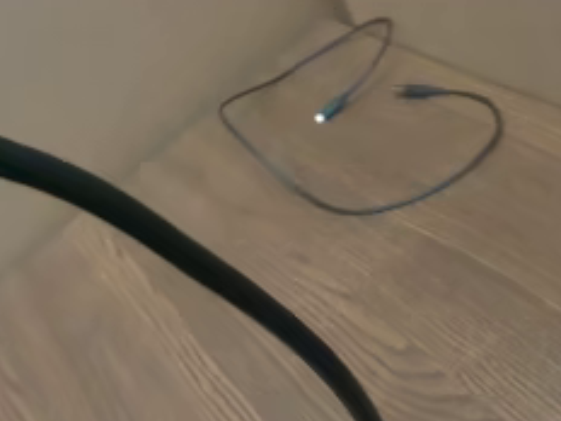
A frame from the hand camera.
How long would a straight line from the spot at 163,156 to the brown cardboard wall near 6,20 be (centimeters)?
Around 22.8 cm.
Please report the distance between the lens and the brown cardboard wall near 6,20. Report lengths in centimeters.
Around 81.4 cm.
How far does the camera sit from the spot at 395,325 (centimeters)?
Around 61.3 cm.
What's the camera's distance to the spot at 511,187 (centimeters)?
Around 66.3 cm.
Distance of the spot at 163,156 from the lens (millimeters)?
Around 944 mm.
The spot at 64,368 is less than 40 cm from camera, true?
Nope.
